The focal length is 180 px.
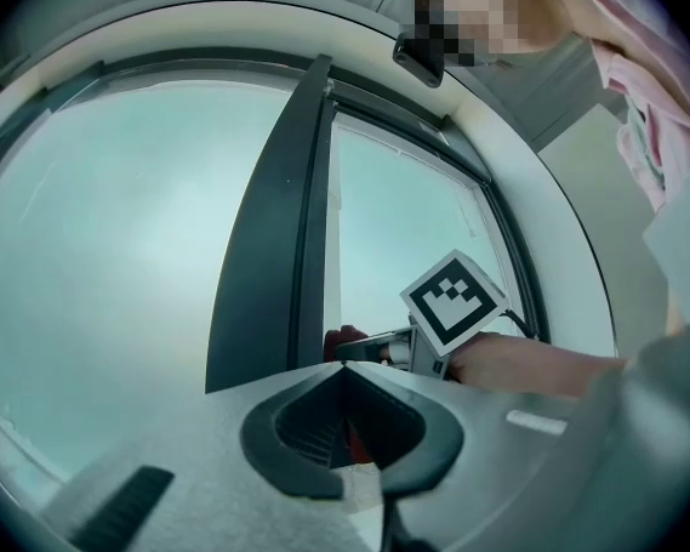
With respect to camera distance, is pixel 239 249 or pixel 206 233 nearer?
pixel 239 249

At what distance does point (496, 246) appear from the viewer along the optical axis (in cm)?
66.6

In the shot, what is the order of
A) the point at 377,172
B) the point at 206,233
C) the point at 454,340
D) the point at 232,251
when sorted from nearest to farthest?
the point at 454,340
the point at 232,251
the point at 206,233
the point at 377,172

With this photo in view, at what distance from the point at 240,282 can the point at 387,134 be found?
680 mm

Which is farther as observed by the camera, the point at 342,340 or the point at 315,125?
the point at 315,125

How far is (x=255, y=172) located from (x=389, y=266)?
0.314 meters

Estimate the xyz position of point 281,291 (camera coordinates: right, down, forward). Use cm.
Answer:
(-6.6, 1.7, 18.4)

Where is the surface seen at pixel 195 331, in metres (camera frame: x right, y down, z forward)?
(-0.212, 0.080, 0.210)

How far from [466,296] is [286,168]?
0.277m

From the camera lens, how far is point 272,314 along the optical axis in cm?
17.3

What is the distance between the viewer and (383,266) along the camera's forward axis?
1.296 feet

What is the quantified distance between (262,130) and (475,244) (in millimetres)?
778

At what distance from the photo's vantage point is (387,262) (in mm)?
403

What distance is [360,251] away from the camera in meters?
0.385

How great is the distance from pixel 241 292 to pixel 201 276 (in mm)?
136

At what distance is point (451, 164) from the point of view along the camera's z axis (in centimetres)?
63.3

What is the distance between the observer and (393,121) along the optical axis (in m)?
0.511

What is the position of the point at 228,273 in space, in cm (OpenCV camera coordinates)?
(-11.8, -0.3, 16.6)

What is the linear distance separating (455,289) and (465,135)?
1326mm

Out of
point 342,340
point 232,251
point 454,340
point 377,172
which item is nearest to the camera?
point 454,340

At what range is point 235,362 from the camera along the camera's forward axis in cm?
14.4

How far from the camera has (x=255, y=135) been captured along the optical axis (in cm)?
35.2

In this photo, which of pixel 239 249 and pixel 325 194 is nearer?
pixel 239 249
